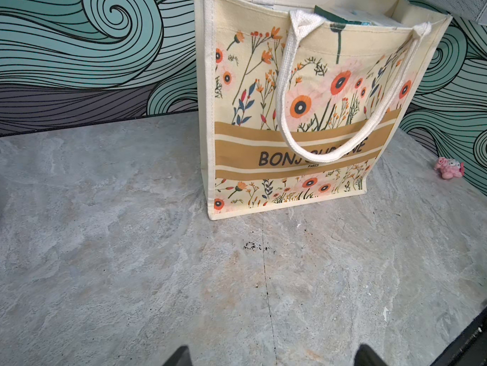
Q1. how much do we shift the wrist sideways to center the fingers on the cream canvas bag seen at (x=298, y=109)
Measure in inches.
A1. Maybe 1.3 inches to the right.

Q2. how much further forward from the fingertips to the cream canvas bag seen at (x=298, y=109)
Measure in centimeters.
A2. I'd say 27.1 centimeters.

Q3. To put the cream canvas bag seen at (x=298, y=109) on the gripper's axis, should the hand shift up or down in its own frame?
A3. Move the gripper up.

